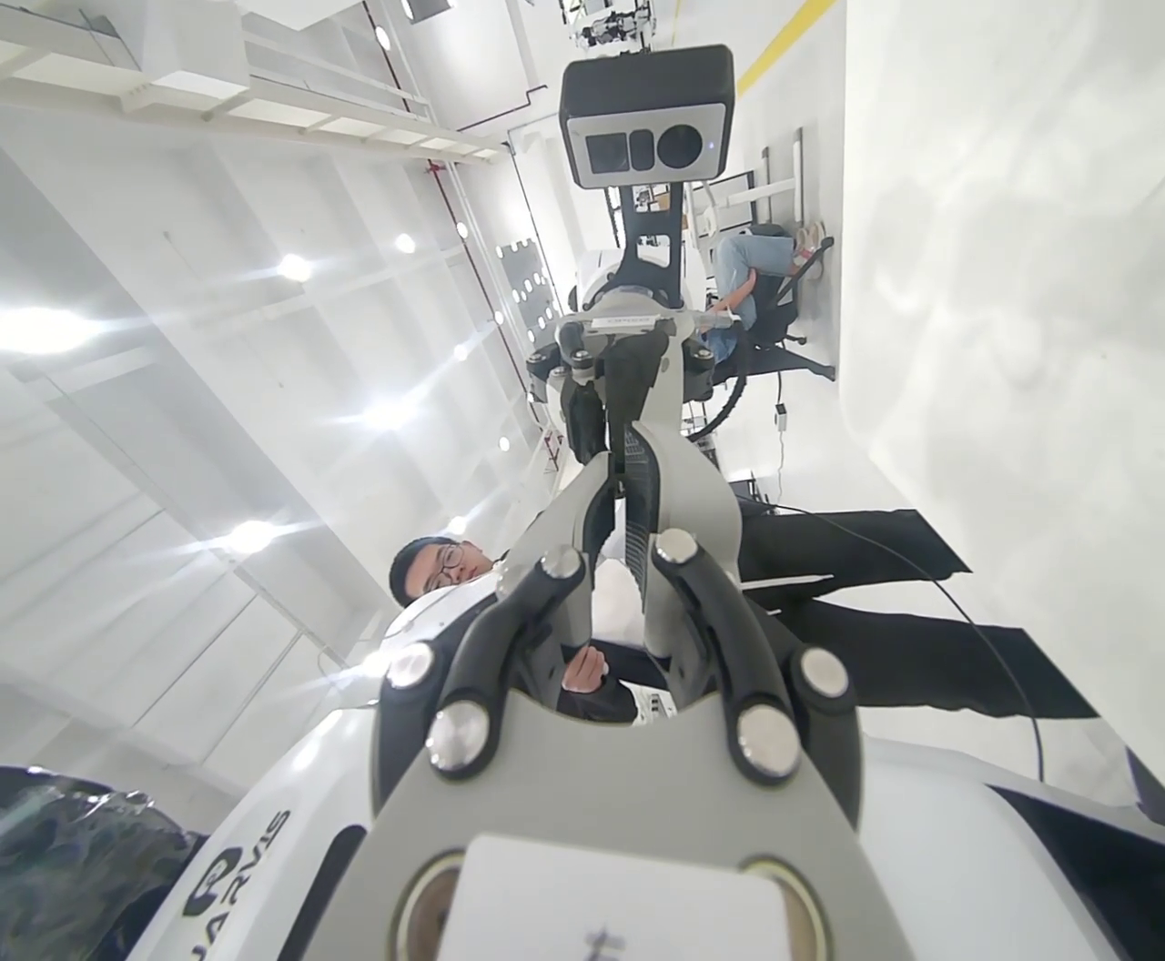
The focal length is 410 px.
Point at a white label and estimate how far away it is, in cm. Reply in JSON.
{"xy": [528, 899], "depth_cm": 4.6}
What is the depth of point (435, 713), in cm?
6.6
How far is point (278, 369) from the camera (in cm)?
415.2
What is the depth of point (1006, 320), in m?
0.24
